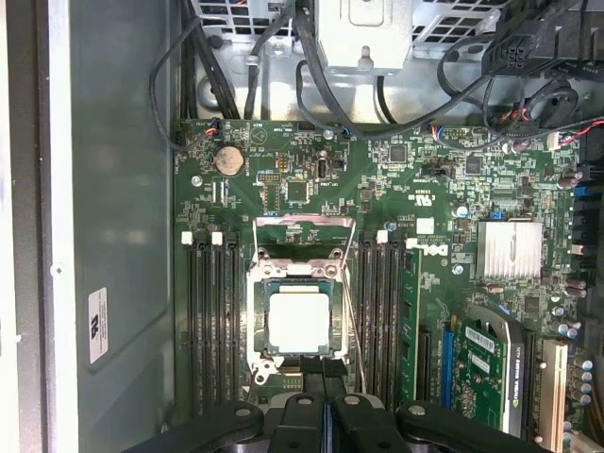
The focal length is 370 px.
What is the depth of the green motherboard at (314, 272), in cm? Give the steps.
Physical size ≈ 30.3 cm
Edges: (173, 268), (565, 280)
Apparent size = √((565 - 173)² + (280 - 268)²) = 392 px
Distance = focal length × physical size / apparent size = 370 × 30.3 / 392 = 28.6 cm
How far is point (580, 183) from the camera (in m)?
0.284
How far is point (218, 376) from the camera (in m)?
0.279
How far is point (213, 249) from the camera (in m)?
0.268
